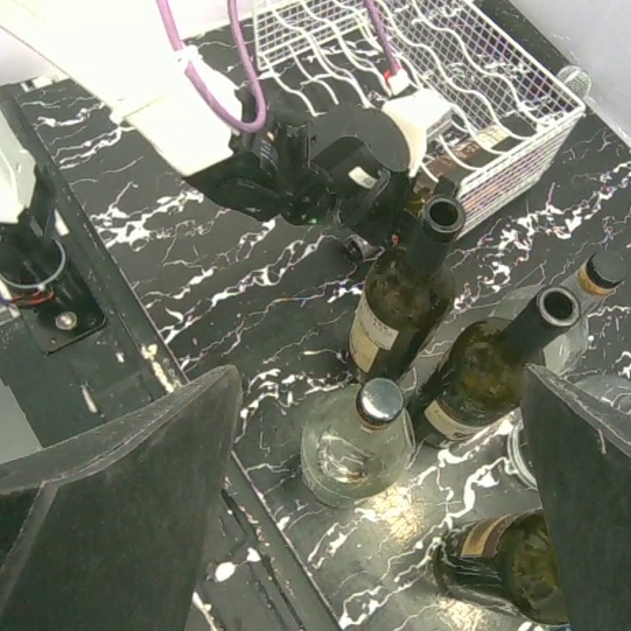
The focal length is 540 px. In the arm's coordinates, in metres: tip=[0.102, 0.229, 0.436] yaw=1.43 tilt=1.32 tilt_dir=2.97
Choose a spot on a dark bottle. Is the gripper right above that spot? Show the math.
Dark bottle: at (409, 290)
Going straight down, the gripper lands at: (322, 517)
Offset right in the image ≈ 0.050 m
Offset up in the image ≈ 0.142 m
Image right, in the arm's axes = (cos(yaw), sin(yaw)) = (cos(1.43), sin(1.43)) = (0.140, 0.990)
Image up, in the arm's axes = (-sin(yaw), cos(yaw)) = (-0.990, 0.140)
Move = offset right × image right + offset up × image up = 0.050 × (0.140, 0.990) + 0.142 × (-0.990, 0.140) = (-0.134, 0.069) m
Goal = tip + move = (0.102, 0.229) + (-0.134, 0.069) = (-0.032, 0.298) m
Distance to move = √((-0.134)² + 0.069²) = 0.151 m
Lined up (within 0.02 m)? 0.151 ≥ 0.02, so no
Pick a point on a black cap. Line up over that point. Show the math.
Black cap: at (607, 268)
Going straight down, the gripper lands at: (322, 517)
Offset right in the image ≈ 0.188 m
Offset up in the image ≈ 0.150 m
Image right, in the arm's axes = (cos(yaw), sin(yaw)) = (cos(1.43), sin(1.43)) = (0.140, 0.990)
Image up, in the arm's axes = (-sin(yaw), cos(yaw)) = (-0.990, 0.140)
Move = offset right × image right + offset up × image up = 0.188 × (0.140, 0.990) + 0.150 × (-0.990, 0.140) = (-0.122, 0.207) m
Goal = tip + move = (0.102, 0.229) + (-0.122, 0.207) = (-0.020, 0.436) m
Distance to move = √((-0.122)² + 0.207²) = 0.240 m
Lined up before moving (within 0.02 m)? 0.240 ≥ 0.02, so no
